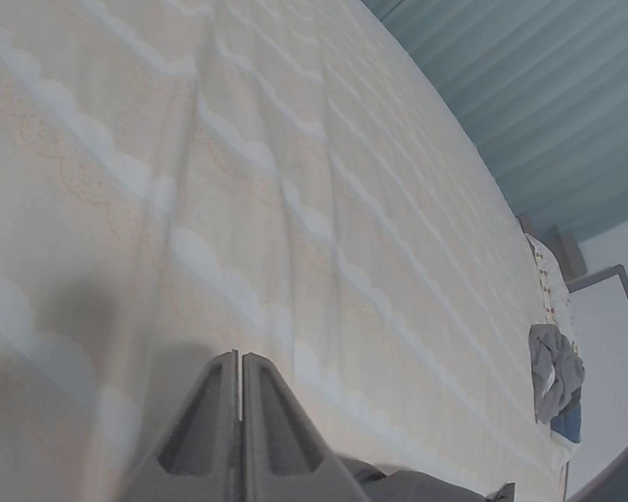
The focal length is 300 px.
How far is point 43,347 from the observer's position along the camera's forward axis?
7.0cm

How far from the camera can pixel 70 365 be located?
0.08 m

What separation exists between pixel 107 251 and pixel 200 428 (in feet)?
0.25

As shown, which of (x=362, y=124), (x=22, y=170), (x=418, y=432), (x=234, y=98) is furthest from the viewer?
(x=362, y=124)

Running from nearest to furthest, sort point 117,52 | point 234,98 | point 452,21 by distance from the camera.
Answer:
point 117,52 < point 234,98 < point 452,21

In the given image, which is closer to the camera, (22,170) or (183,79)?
(22,170)

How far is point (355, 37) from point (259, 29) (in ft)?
1.13

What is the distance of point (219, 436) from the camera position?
5.9 cm

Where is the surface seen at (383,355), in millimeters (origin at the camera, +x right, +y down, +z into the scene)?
(50, 73, 209)

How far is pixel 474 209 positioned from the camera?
586 millimetres

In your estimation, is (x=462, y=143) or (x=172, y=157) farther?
(x=462, y=143)

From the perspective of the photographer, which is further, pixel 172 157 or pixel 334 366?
pixel 334 366

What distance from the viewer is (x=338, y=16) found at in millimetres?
490

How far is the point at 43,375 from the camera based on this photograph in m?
0.07

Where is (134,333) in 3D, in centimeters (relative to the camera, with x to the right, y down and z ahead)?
(-6.4, 3.2, 9.5)

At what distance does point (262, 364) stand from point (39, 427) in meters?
0.08

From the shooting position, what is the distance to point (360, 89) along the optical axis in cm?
36.0

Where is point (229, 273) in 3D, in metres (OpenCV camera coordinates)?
(-0.039, 0.011, 0.136)

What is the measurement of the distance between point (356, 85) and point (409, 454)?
15.61 inches

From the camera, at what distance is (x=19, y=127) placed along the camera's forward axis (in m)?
0.08

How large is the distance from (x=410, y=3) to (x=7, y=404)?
1623mm

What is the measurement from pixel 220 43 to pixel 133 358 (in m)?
0.23

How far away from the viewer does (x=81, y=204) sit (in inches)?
3.62
